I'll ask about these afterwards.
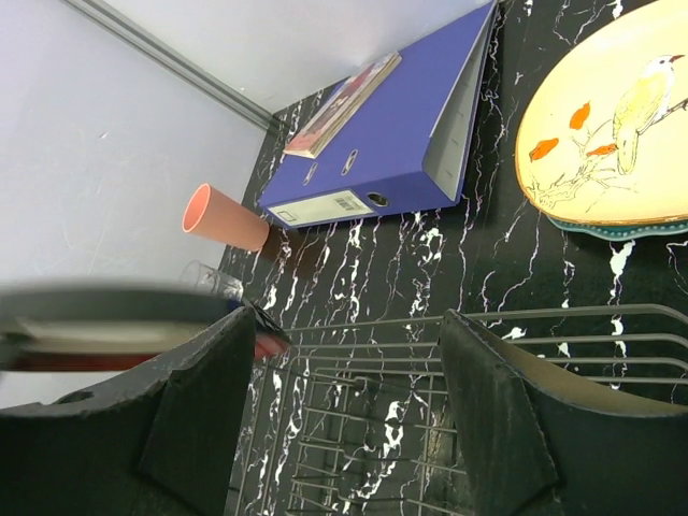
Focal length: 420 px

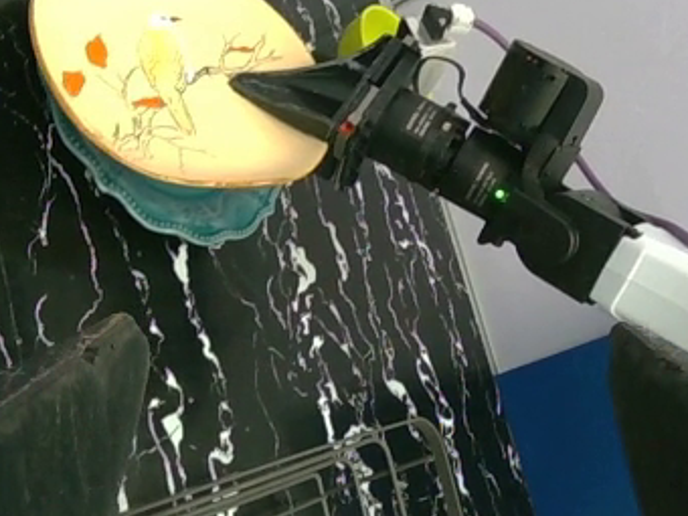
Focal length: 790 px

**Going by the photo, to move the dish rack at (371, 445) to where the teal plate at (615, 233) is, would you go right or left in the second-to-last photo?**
Right.

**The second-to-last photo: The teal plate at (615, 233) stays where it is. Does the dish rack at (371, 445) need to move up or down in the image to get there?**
Up.

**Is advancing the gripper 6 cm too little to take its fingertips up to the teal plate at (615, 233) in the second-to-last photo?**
Yes.

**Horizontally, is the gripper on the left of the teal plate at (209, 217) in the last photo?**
No.

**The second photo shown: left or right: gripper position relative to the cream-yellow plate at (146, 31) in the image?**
Right.

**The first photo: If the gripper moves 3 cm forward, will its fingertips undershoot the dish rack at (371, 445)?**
Yes.

